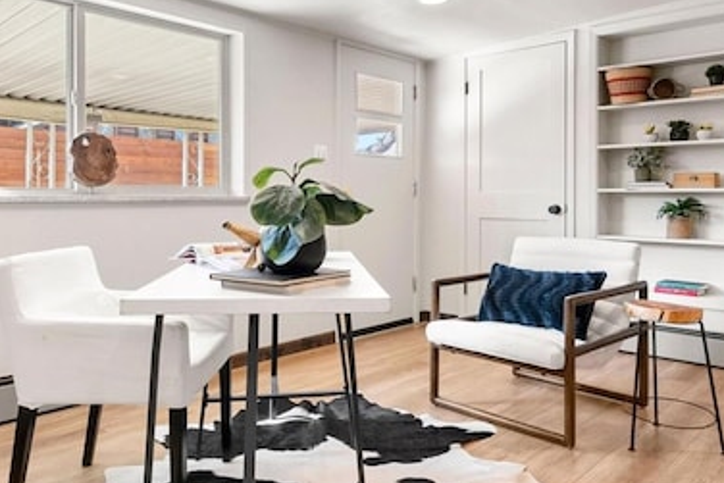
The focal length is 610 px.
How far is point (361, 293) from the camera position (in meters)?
1.41

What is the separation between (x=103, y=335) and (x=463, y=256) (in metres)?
3.64

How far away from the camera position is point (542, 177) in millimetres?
4508

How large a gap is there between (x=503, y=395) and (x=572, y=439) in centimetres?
68

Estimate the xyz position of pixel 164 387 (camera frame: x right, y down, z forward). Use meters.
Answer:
(-0.55, 0.40, 1.71)

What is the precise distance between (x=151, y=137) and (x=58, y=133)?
534 millimetres

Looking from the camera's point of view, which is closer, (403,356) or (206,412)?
(206,412)

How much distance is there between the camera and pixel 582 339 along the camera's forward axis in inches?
108

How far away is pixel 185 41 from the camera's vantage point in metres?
3.73

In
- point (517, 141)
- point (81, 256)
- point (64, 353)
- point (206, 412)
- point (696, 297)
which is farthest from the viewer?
point (517, 141)

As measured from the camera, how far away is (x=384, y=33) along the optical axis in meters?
4.34

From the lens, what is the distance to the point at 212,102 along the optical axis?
3.88 metres

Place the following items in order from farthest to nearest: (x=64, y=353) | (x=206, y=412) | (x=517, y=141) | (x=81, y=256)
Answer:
(x=517, y=141) → (x=206, y=412) → (x=81, y=256) → (x=64, y=353)

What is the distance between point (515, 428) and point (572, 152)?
7.46ft

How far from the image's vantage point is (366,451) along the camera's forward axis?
98.6 inches

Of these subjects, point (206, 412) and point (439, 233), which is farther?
point (439, 233)

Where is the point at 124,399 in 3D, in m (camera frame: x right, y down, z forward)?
(-0.69, 0.45, 1.78)

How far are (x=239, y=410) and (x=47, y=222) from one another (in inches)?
52.3

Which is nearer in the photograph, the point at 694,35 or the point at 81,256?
the point at 81,256

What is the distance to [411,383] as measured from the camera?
348 cm

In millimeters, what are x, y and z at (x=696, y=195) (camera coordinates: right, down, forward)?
(2174, -311, 4014)

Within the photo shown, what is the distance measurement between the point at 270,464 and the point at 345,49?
10.3 feet

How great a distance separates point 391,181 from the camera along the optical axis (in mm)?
4940
